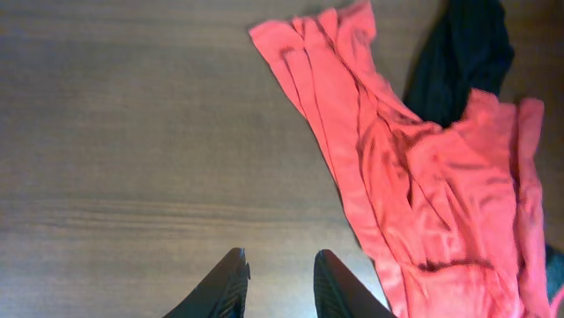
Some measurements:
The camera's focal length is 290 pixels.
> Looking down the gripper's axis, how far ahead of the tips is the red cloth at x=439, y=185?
0.283 meters.
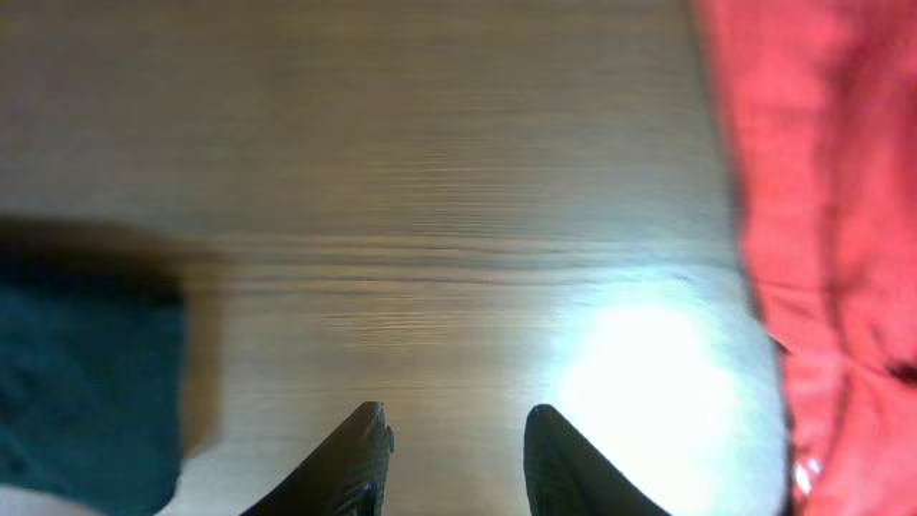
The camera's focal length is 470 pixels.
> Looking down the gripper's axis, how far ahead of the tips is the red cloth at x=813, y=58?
0.170 meters.
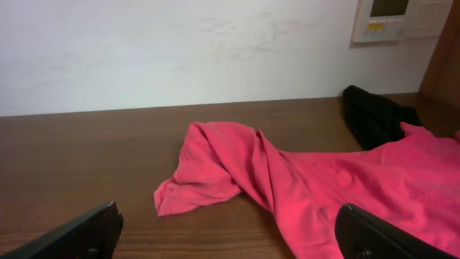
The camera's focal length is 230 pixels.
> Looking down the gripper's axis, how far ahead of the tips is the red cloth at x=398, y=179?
0.178 meters.
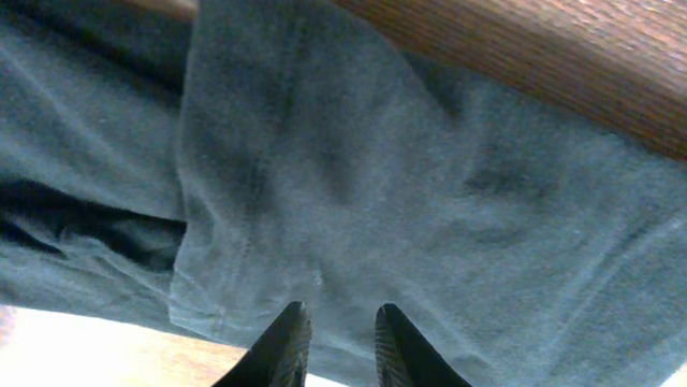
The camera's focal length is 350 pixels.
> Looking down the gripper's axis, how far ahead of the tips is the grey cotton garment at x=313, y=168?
0.063 meters.
